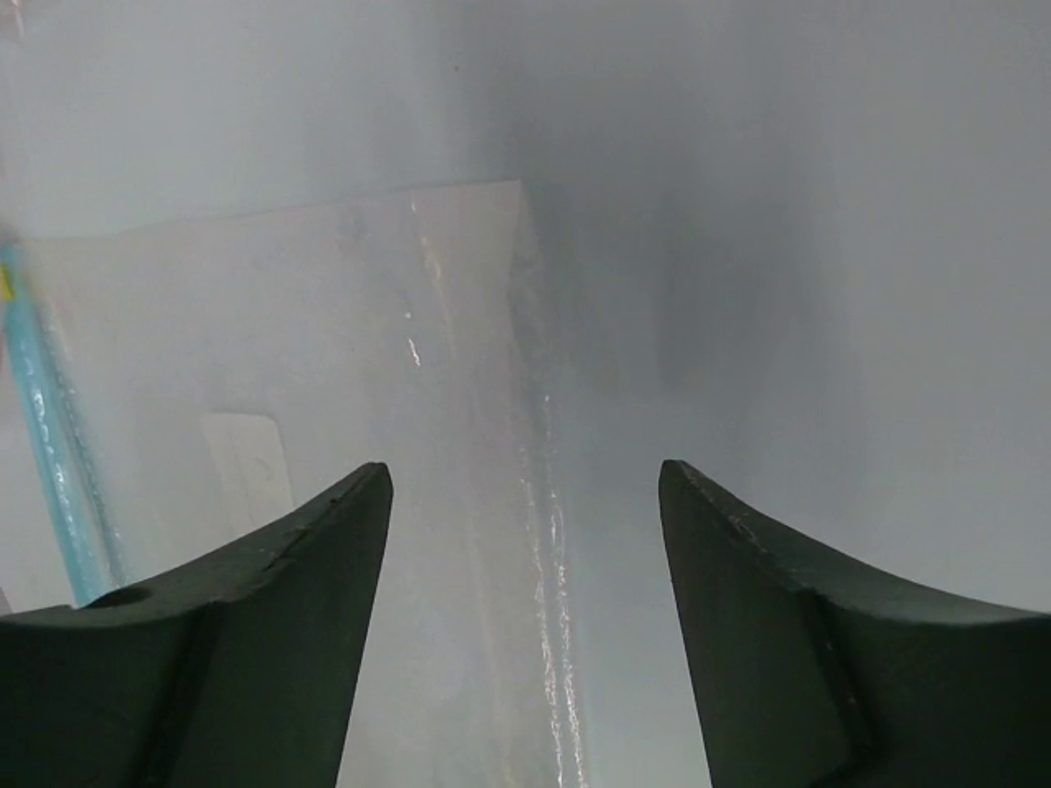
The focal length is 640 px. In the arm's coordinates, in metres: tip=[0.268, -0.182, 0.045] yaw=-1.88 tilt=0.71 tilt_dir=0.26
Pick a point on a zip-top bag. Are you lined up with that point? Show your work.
Zip-top bag: at (329, 361)
Spot straight below the gripper: (576, 428)
Error right in the image ≈ -0.087 m
Error up in the image ≈ 0.011 m
Image right, in the arm's axes = (cos(yaw), sin(yaw)) = (cos(-1.88), sin(-1.88)) = (-0.304, -0.953)
Image up, in the arm's axes = (-sin(yaw), cos(yaw)) = (0.953, -0.304)
Move = error right × image right + error up × image up = -0.087 × (-0.304, -0.953) + 0.011 × (0.953, -0.304) = (0.037, 0.080) m
Target = tip + move = (0.268, -0.182) + (0.037, 0.080) = (0.305, -0.102) m
Length of the move = √(0.037² + 0.080²) = 0.088 m
Lined up (within 0.02 m)? 0.088 ≥ 0.02, so no
